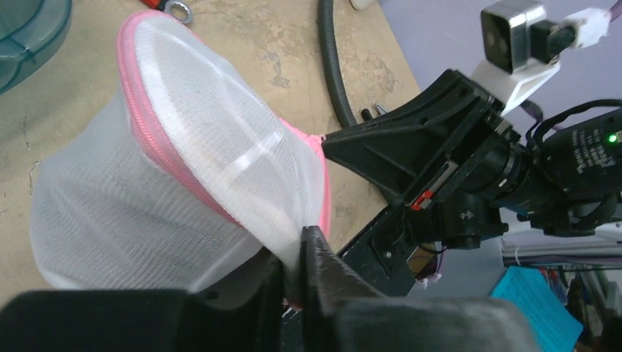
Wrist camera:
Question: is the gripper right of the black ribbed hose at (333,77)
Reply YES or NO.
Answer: NO

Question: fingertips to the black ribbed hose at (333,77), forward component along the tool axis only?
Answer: Roughly 35.9 centimeters

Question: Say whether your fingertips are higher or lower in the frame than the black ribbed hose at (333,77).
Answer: Lower

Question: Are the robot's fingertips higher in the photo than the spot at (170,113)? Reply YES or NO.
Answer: NO

